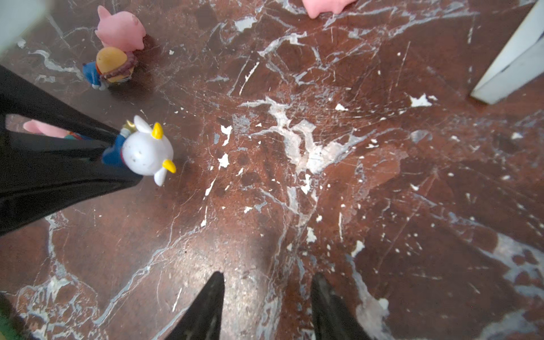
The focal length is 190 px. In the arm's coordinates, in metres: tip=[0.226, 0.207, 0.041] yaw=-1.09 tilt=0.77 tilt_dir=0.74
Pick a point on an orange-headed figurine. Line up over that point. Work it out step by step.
Orange-headed figurine: at (114, 65)
Going straight down, the gripper lands at: (275, 267)
Offset right in the image ≈ -0.143 m
Offset up in the image ≈ 0.159 m
Image right, in the arm's axes = (cos(yaw), sin(yaw)) = (cos(-1.09), sin(-1.09)) = (0.462, -0.887)
Image up, in the arm's axes = (-sin(yaw), cos(yaw)) = (0.887, 0.462)
Move = offset right × image right + offset up × image up = -0.143 × (0.462, -0.887) + 0.159 × (0.887, 0.462) = (0.075, 0.200) m
Target = tip + move = (0.226, 0.207) + (0.075, 0.200) = (0.301, 0.407) m
Length of the move = √(0.075² + 0.200²) = 0.214 m
Lined up before the move (within 0.02 m)? 0.214 ≥ 0.02, so no
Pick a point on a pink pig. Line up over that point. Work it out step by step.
Pink pig: at (121, 30)
Going straight down, the gripper lands at: (275, 267)
Offset right in the image ≈ -0.141 m
Offset up in the image ≈ 0.197 m
Image right, in the arm's axes = (cos(yaw), sin(yaw)) = (cos(-1.09), sin(-1.09)) = (0.462, -0.887)
Image up, in the arm's axes = (-sin(yaw), cos(yaw)) = (0.887, 0.462)
Move = offset right × image right + offset up × image up = -0.141 × (0.462, -0.887) + 0.197 × (0.887, 0.462) = (0.110, 0.216) m
Target = tip + move = (0.226, 0.207) + (0.110, 0.216) = (0.336, 0.423) m
Length of the move = √(0.110² + 0.216²) = 0.242 m
Lined up before the move (within 0.02 m)? 0.242 ≥ 0.02, so no
